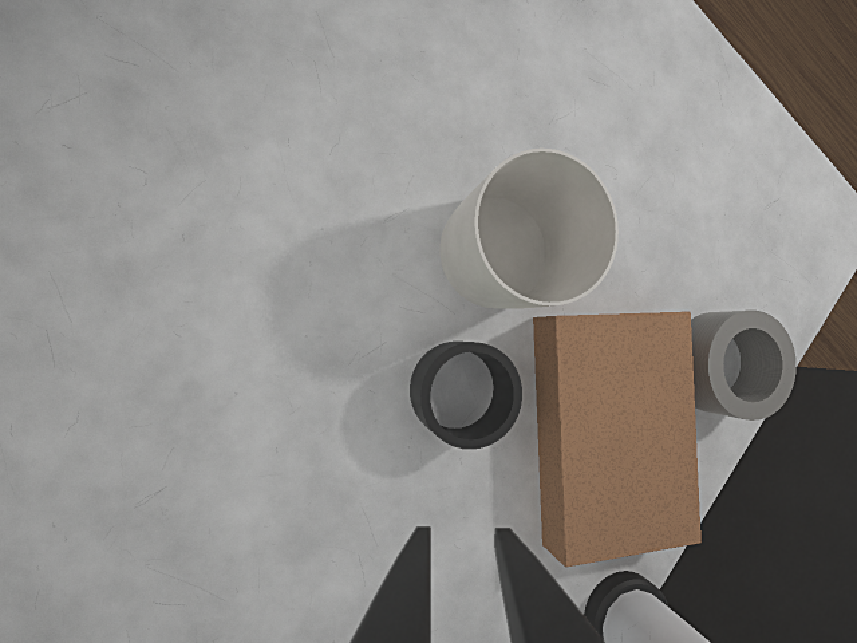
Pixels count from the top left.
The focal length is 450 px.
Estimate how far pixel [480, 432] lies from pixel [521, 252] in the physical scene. 0.181 m.
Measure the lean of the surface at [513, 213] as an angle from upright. 90°.
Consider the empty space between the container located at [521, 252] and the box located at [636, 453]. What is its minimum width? 0.018 m.
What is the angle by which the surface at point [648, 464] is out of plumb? 90°.
